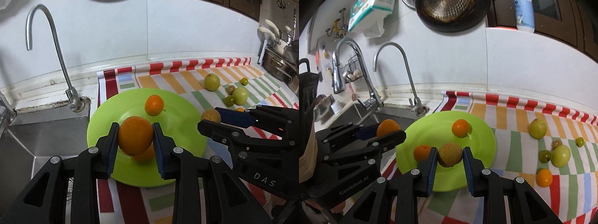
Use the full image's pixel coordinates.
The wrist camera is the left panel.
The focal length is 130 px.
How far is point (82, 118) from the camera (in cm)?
29.7
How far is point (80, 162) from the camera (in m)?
0.06
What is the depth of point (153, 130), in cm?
10.9
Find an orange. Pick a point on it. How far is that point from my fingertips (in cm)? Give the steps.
Where the fingertips would meet: at (135, 126), depth ≈ 13.1 cm
Orange: at (135, 136), depth ≈ 9.6 cm
Ahead = object depth − fingertip depth = 9.6 − 13.1 = -3.5 cm
Right of the fingertips ≈ 0.0 cm
Down from the fingertips ≈ -0.2 cm
Total distance = √(ahead² + right² + down²) = √((-3.5)² + 0.0² + (-0.2)²) = 3.5 cm
